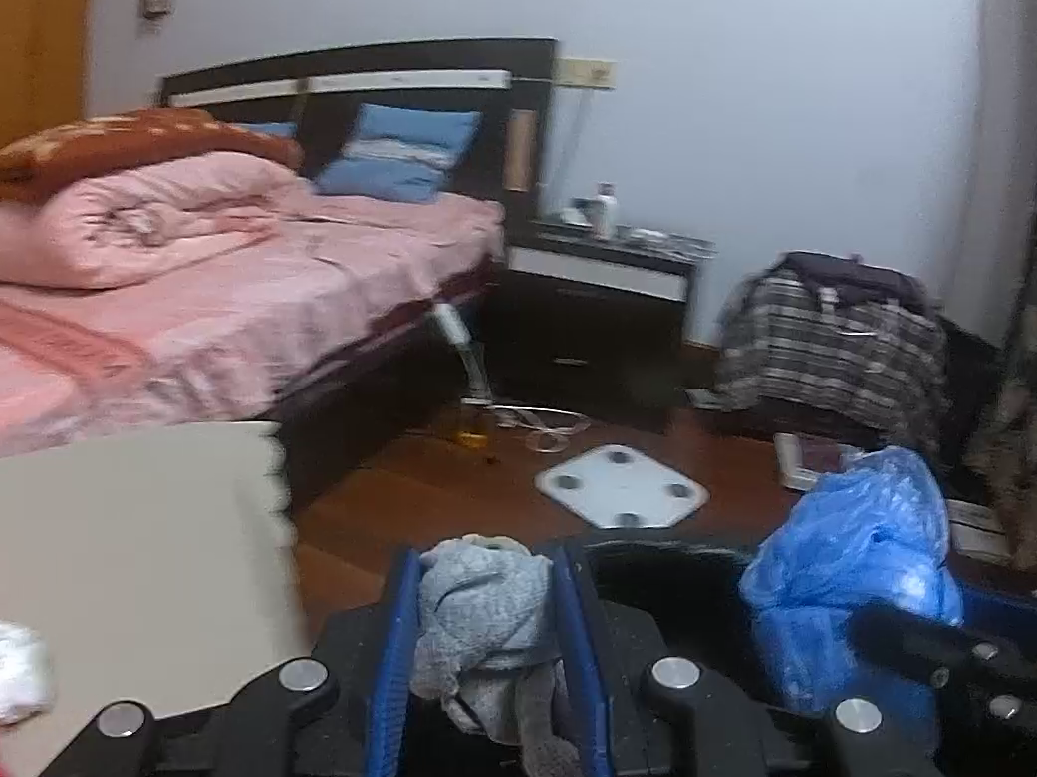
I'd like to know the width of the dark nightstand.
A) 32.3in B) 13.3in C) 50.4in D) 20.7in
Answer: D) 20.7in
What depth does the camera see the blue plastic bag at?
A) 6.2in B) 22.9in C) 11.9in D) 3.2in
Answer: A) 6.2in
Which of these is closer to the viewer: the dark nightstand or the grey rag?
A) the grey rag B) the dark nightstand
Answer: A) the grey rag
